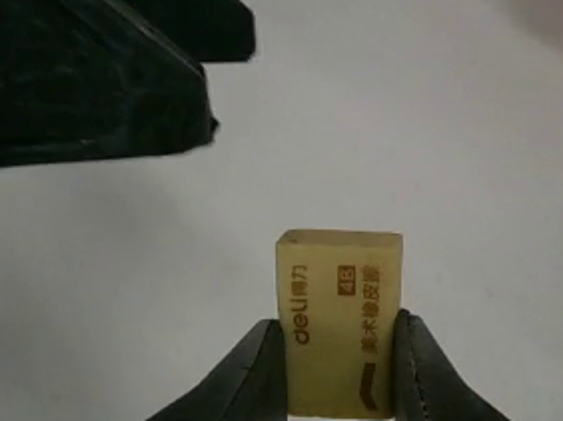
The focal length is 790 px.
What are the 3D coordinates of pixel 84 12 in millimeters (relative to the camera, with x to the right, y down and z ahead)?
(-28, -29, 120)

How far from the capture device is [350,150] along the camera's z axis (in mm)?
420

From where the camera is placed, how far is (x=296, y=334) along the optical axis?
142 millimetres

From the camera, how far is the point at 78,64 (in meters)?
0.12

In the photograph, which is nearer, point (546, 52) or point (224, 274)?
point (546, 52)

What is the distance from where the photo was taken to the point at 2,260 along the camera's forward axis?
1.645 feet

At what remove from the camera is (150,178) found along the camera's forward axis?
474mm

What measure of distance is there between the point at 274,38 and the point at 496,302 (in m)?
0.21

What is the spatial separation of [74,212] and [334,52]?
0.18 meters

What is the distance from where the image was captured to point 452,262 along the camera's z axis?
0.37 meters

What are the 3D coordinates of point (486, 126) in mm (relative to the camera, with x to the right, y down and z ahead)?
(103, -42, 390)

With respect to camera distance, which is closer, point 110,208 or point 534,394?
point 534,394

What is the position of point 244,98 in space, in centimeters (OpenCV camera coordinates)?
(-2.0, -6.5, 46.7)

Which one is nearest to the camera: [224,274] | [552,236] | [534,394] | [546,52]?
[534,394]

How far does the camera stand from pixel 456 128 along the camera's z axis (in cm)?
39.7

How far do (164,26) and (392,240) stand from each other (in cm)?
10.7

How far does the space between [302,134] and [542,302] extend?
0.538ft

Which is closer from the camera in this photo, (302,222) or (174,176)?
(302,222)

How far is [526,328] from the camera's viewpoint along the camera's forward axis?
0.34m

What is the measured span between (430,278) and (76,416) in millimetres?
204

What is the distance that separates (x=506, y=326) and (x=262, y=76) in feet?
0.69

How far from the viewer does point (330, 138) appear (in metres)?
0.43

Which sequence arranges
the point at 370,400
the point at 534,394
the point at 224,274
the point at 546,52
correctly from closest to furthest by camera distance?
the point at 370,400, the point at 534,394, the point at 546,52, the point at 224,274
